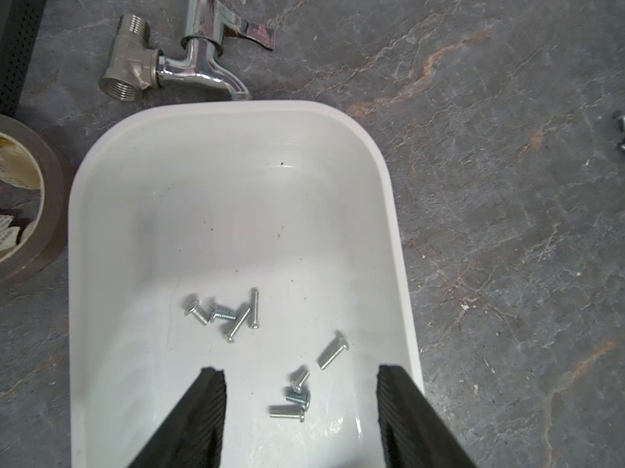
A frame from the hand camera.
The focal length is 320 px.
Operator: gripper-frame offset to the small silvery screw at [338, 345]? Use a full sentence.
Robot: Using the gripper's own axes, the move from the fingertips to the small silvery screw at [338, 345] is 1.1 inches to the right, 3.5 inches down and 3.6 inches forward.
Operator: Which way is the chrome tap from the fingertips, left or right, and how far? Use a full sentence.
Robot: Seen from the wrist camera, the chrome tap is offset from the fingertips by 4.0 inches to the left.
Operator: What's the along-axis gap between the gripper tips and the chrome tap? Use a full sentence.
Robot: The chrome tap lies ahead of the gripper tips, along the gripper axis, by 6.4 inches.
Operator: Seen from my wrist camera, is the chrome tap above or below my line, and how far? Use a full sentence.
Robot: To bring the jaws onto the chrome tap vertically in the wrist view, the gripper should travel 2.7 inches up.
